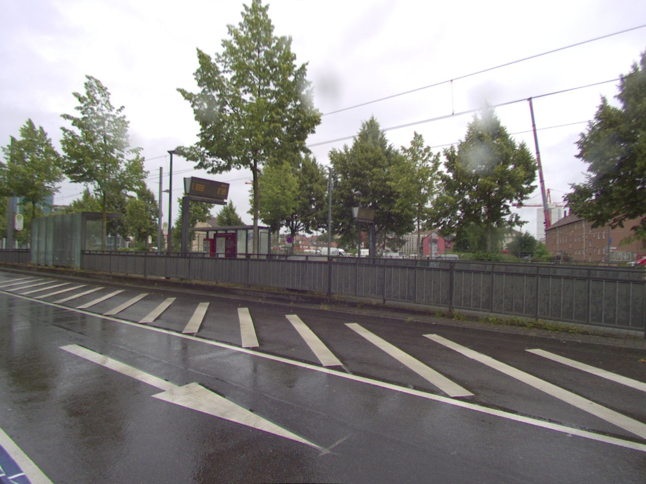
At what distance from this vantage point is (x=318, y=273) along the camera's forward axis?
9577 mm

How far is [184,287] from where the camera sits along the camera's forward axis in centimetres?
1269

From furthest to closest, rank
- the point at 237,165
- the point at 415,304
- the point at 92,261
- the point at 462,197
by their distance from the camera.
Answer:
1. the point at 462,197
2. the point at 92,261
3. the point at 237,165
4. the point at 415,304

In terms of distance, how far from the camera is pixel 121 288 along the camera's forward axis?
46.6ft

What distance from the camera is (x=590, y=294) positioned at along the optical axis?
6.42 metres

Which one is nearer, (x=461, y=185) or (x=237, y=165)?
(x=237, y=165)

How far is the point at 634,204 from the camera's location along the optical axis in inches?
980

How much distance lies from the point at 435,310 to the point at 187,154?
8582 mm

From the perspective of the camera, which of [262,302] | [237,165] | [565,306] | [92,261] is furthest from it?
[92,261]

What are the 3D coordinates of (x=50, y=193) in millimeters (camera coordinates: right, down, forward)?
(-16089, -2779, 22998)

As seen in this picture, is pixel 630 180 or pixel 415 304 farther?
pixel 630 180

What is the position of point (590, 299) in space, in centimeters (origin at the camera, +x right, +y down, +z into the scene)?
(411, 86, 643)

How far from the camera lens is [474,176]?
30862 mm

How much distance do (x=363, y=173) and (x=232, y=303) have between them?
24186 millimetres

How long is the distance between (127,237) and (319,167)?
35.2 meters

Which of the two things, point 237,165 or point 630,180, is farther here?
point 630,180

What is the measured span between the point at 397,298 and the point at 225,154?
7.20m

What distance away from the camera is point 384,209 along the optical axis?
108 feet

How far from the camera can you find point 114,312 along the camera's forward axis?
9336 millimetres

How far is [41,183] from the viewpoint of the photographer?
2256 cm

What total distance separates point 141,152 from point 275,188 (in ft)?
31.7

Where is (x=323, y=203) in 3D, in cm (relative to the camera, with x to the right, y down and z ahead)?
(5, -367, 3946)

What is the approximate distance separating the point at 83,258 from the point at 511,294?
17.9 m
